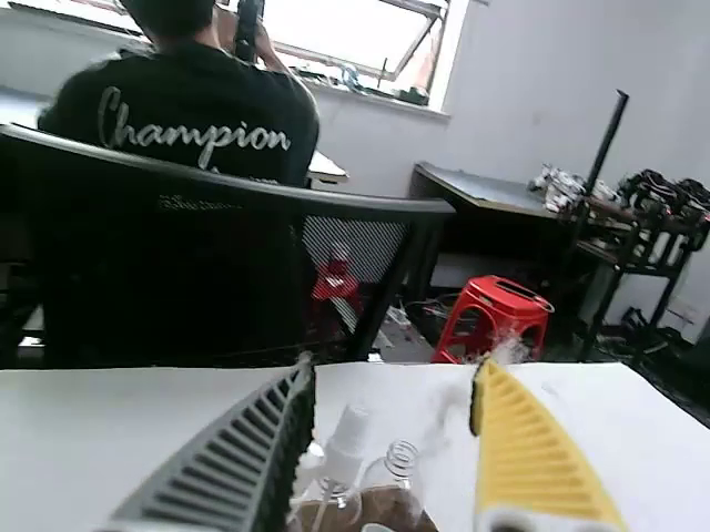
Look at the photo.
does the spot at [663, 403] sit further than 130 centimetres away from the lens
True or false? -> false
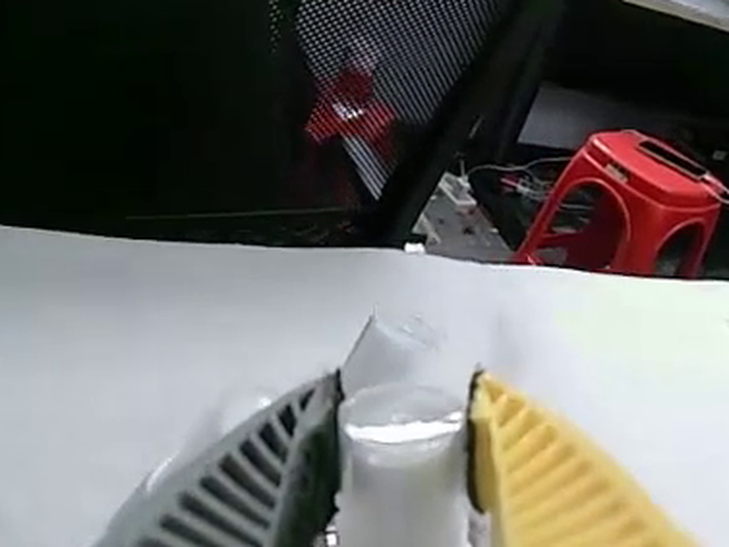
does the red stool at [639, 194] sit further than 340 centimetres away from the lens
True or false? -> false
